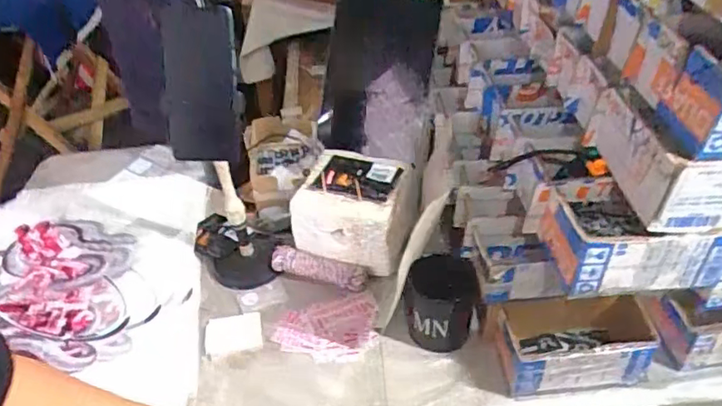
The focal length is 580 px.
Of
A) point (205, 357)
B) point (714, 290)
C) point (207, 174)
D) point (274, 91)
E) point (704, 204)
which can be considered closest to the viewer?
point (704, 204)

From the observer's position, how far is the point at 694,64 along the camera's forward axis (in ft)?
1.557

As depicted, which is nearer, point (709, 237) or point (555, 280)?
point (709, 237)

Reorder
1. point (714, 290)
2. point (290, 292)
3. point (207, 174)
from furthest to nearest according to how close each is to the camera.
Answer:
point (207, 174), point (290, 292), point (714, 290)

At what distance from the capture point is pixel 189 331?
775 mm

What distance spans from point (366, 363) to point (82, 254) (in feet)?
1.631

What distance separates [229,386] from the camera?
0.709 metres

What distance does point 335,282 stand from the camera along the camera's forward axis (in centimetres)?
81.4

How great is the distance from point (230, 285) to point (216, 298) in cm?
3.5

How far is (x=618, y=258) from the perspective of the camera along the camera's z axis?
53.6cm

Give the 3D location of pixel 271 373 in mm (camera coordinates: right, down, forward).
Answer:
(-112, 213, 723)

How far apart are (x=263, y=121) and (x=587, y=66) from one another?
591 millimetres

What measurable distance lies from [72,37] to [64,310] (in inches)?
61.93

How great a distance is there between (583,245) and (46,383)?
1.486 feet

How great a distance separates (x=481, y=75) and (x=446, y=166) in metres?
0.149

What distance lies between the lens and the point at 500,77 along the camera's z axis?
0.815 m

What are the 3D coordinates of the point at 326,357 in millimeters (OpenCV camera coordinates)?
(-44, 196, 732)

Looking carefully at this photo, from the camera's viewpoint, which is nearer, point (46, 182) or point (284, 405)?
point (284, 405)

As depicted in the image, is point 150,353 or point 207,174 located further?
point 207,174

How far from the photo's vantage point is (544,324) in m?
0.701

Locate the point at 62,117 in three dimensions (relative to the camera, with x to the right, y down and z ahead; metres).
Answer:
(-1.242, -0.355, 2.397)

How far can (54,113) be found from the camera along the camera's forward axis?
2384 millimetres

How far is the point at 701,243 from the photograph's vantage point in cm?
53.5
